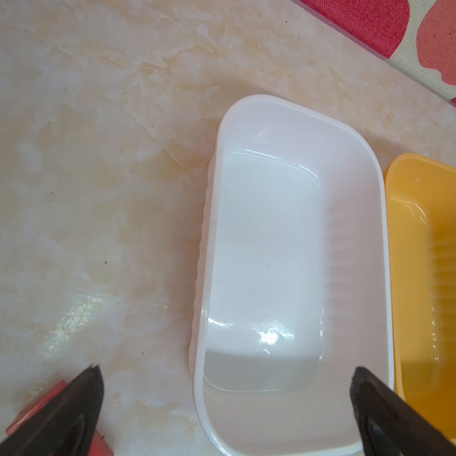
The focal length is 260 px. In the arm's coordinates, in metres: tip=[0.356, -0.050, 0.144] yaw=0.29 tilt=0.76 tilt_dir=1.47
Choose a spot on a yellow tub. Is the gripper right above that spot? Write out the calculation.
Yellow tub: at (451, 334)
Going straight down, the gripper lands at: (168, 332)
Error right in the picture ~ 0.327 m
Error up in the picture ~ -0.016 m
Picture right, in the arm's axes = (cos(yaw), sin(yaw)) = (cos(0.29), sin(0.29)) = (0.958, 0.286)
Picture up, in the arm's axes = (-sin(yaw), cos(yaw)) = (-0.286, 0.958)
Move = error right * picture right + error up * picture up = 0.327 * (0.958, 0.286) + (-0.016) * (-0.286, 0.958) = (0.318, 0.078) m
New position = tip + move = (0.356, -0.050) + (0.318, 0.078) = (0.674, 0.028) m
Distance to move = sqrt(0.318**2 + 0.078**2) = 0.327 m
Lined up (within 0.02 m)? 0.327 >= 0.02, so no
